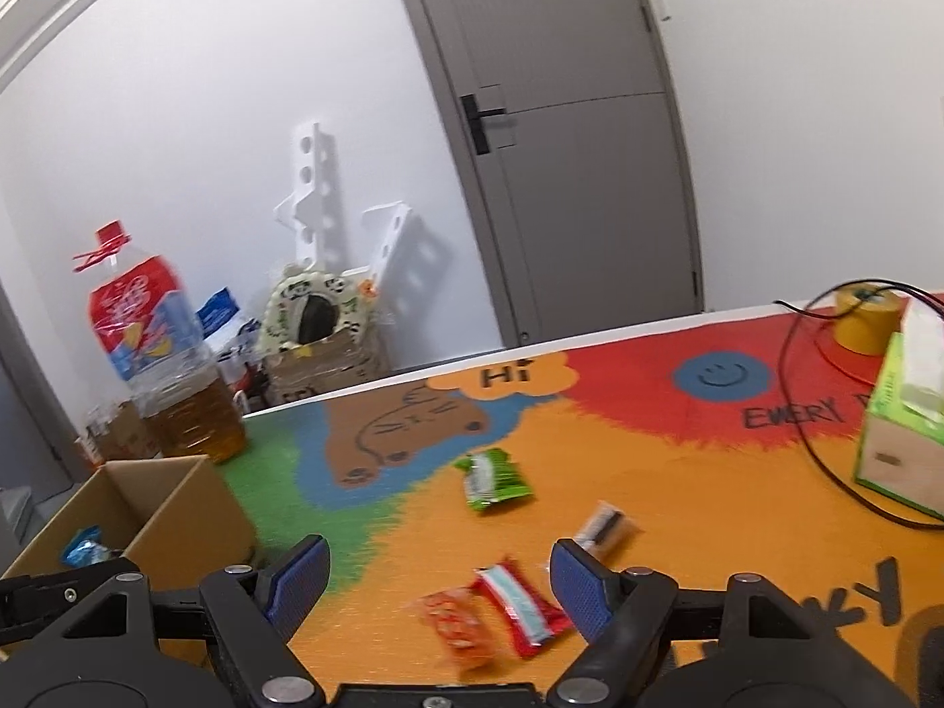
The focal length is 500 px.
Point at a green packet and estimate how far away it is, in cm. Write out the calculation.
Location: (491, 481)
Opposite edges: (465, 487), (516, 468)
Span in pixels = √((516 − 465)² + (487 − 468)²) = 54 px
Physical span ≈ 3.9 cm
Depth = focal length × physical span ÷ span in pixels = 500 × 3.9 ÷ 54 = 36.1 cm
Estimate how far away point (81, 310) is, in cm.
209.7
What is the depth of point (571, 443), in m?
0.39
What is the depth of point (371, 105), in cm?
155.6
